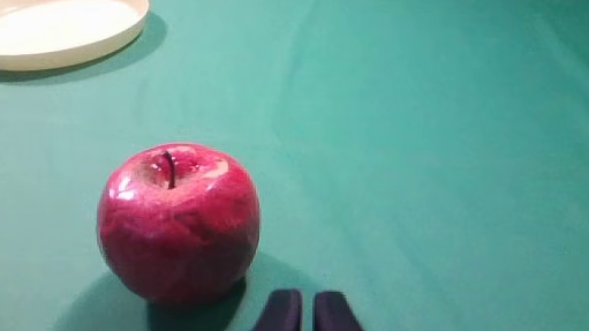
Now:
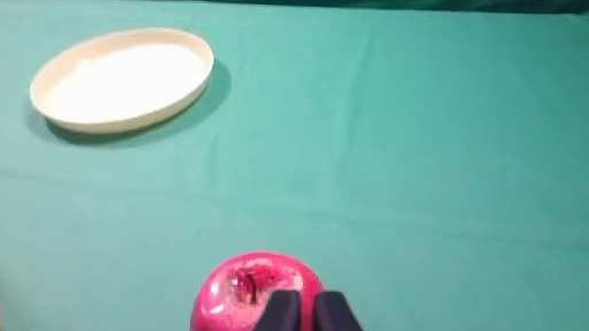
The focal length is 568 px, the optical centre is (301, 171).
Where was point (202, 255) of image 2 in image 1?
hidden
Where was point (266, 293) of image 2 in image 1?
[187, 179]
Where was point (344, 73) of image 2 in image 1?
[287, 27]
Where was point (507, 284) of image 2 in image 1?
[451, 205]
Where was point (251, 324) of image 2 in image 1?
[167, 202]
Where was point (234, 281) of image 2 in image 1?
[150, 165]
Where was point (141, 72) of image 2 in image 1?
[69, 19]
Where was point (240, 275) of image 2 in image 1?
[157, 160]
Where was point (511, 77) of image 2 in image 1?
[455, 35]
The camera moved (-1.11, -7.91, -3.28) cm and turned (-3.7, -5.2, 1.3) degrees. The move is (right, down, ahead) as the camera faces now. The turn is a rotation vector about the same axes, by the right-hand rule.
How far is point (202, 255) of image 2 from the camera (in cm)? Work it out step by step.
In image 1: hidden, so can't triangulate
Estimated depth ≈ 41.9 cm
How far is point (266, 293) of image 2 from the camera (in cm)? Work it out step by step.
In image 1: (187, 179)
Lens distortion: small
Without the rotation = (187, 179) rotated by (3.7, 5.2, -1.3) degrees = (240, 144)
Shift in y = 144 - 293 = -149 px
Pixels from centre = 144 - 171 = -27 px
Depth = (focal length * move down - pixels from centre * move ahead) / shift = (568 * (-7.91) - (-27) * (-3.28)) / (-149) = (-4492.88 - 88.56) / (-149) = -4581.44 / (-149) = 30.7 cm
